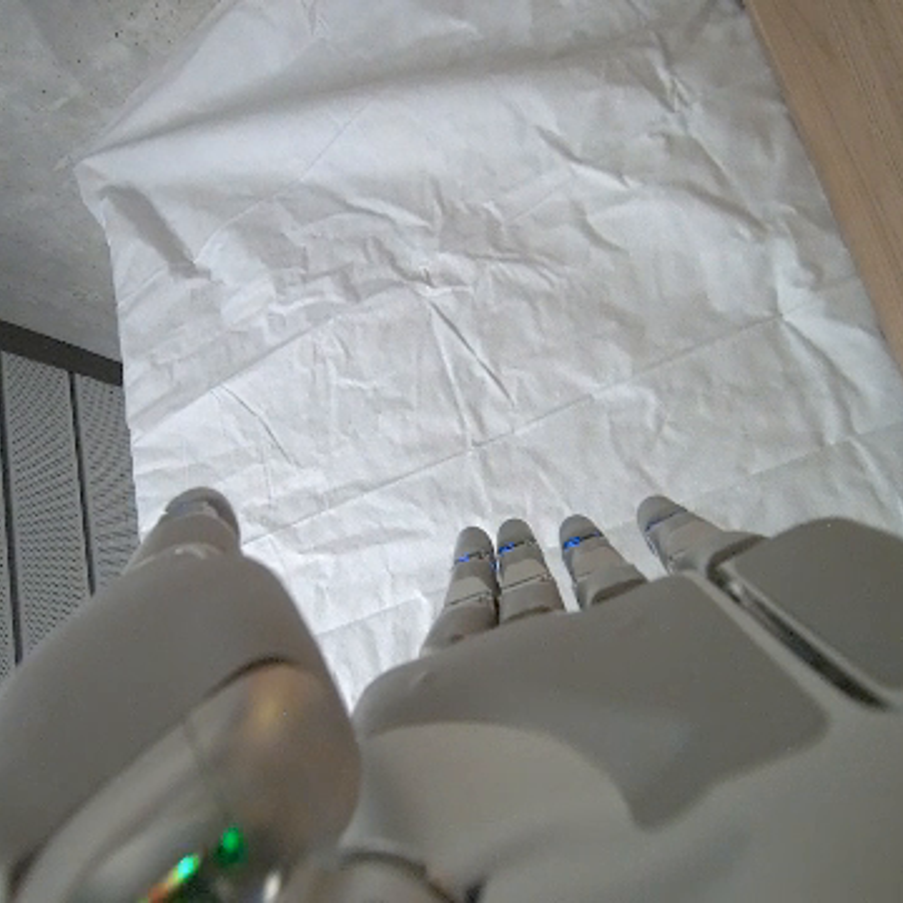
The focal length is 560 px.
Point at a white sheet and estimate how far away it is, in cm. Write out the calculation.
Pixel: (495, 304)
Endpoints: (127, 386), (835, 232)
Span in pixels = √((835 - 127)² + (386 - 232)²) = 725 px
Real span ≈ 83.3 cm
Distance from the camera = focal length · real span / span in pixels = 560 · 83.3 / 725 = 64.3 cm
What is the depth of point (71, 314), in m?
1.473
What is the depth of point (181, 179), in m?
0.815
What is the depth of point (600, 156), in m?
0.555
